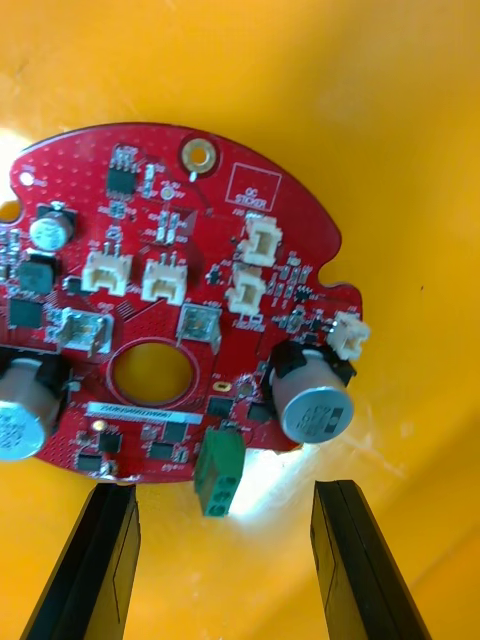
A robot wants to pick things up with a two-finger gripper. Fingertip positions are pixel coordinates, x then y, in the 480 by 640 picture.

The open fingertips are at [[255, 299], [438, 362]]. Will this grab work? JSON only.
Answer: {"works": false, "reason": "slips"}

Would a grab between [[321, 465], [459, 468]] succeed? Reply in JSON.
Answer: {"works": false, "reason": "misses"}

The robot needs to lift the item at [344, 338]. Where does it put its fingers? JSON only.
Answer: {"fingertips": [[232, 346], [385, 376]]}

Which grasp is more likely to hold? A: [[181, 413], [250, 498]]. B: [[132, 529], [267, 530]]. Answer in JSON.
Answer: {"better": "A", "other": "misses"}

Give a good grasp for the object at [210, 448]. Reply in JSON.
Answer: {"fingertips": [[156, 456], [276, 467]]}

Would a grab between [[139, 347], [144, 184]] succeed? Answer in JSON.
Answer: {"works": true}

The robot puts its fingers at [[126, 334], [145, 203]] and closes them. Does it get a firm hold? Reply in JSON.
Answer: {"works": true}

